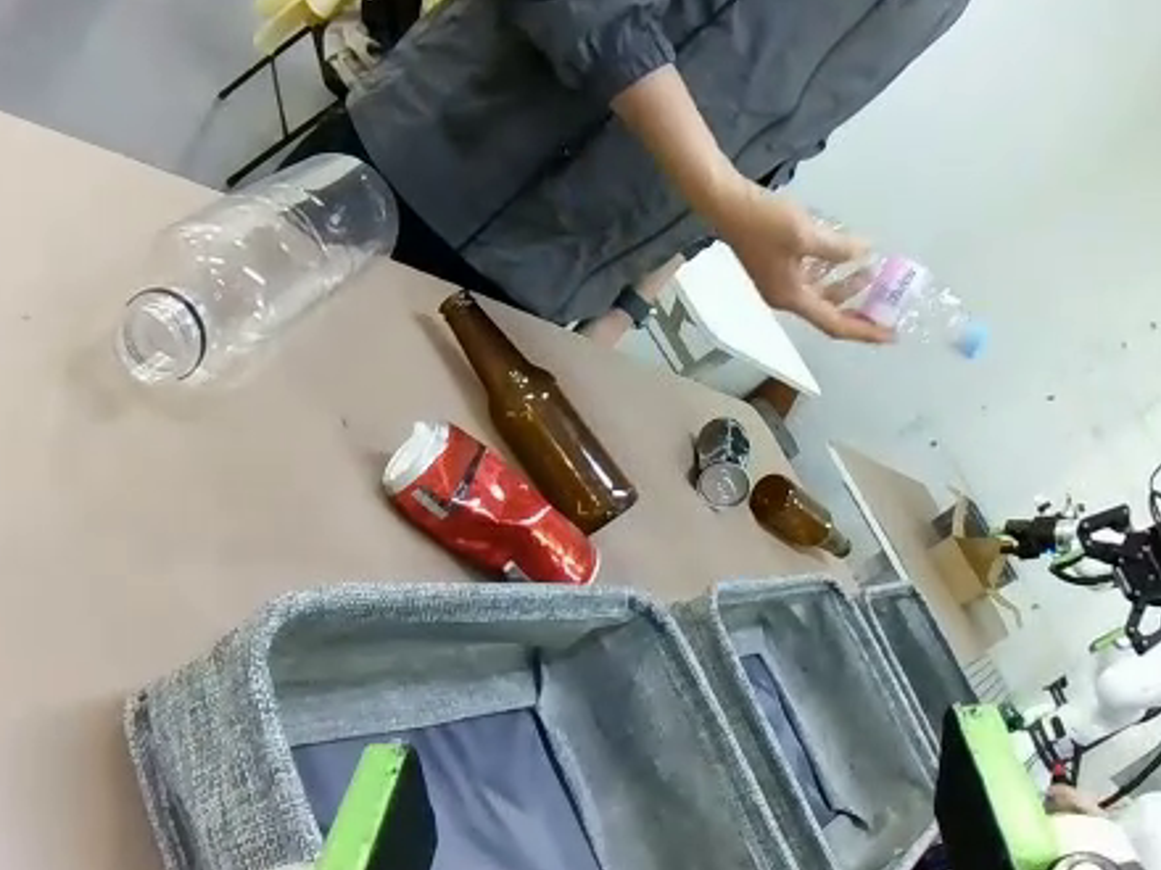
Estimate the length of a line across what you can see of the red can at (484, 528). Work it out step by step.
Physical size ≈ 5.6 cm
Opposite edges: (463, 557), (523, 477)
Size in pixels = √((523 - 463)² + (557 - 477)²) = 100 px
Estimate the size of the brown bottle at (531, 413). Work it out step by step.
Physical size ≈ 19.3 cm
Opposite edges: (449, 301), (610, 520)
Size in pixels = √((610 - 449)² + (520 - 301)²) = 272 px
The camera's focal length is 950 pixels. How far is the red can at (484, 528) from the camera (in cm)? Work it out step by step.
Depth = focal length · physical size / size in pixels = 950 · 5.6 / 100 = 53.2 cm
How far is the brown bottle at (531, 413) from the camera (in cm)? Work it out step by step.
Depth = focal length · physical size / size in pixels = 950 · 19.3 / 272 = 67.4 cm
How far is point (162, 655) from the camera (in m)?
0.338
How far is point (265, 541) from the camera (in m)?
0.416
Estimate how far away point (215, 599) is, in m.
0.375
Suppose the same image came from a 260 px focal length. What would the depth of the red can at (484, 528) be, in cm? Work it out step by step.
Depth = focal length · physical size / size in pixels = 260 · 5.6 / 100 = 14.6 cm
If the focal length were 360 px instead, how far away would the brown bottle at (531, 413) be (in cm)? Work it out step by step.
Depth = focal length · physical size / size in pixels = 360 · 19.3 / 272 = 25.5 cm
